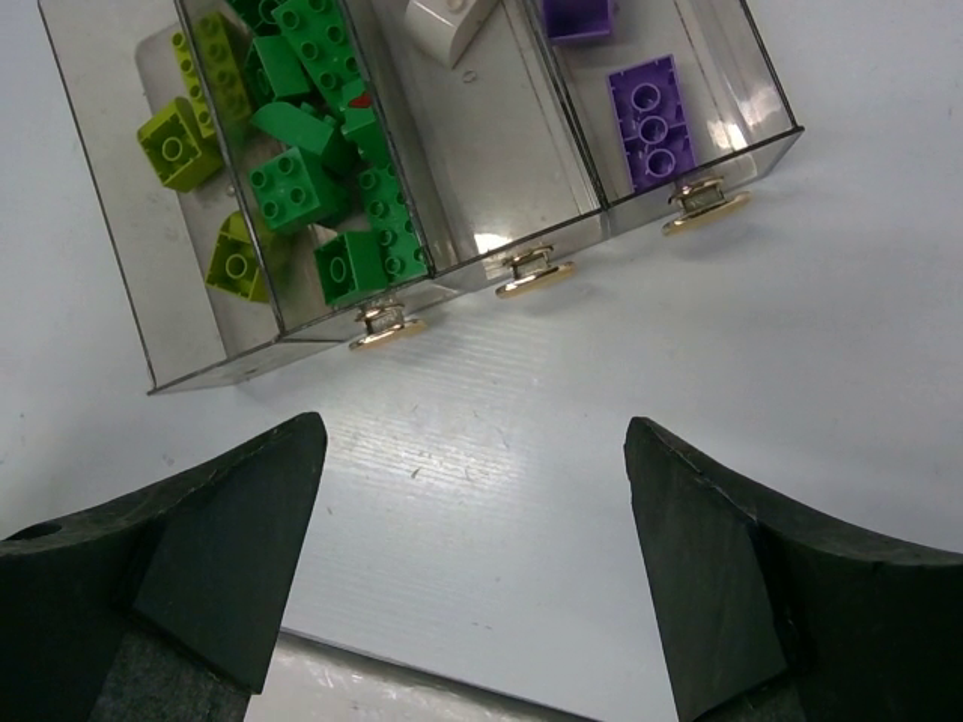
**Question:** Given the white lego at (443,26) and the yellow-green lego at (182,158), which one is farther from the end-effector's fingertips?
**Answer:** The yellow-green lego

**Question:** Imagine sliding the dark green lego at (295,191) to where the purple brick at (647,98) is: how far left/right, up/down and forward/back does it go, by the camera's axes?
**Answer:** 17.0 cm right; 4.4 cm up; 0.4 cm back

